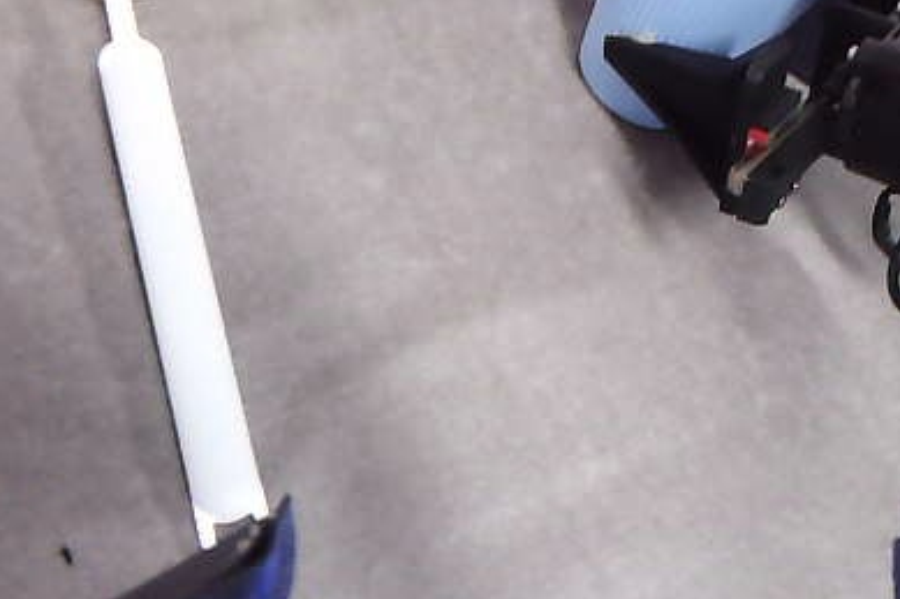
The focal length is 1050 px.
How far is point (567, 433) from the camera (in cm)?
35.6
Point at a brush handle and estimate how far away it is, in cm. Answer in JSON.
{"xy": [204, 396], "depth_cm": 29.8}
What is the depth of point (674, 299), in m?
0.402
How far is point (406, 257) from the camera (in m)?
0.361
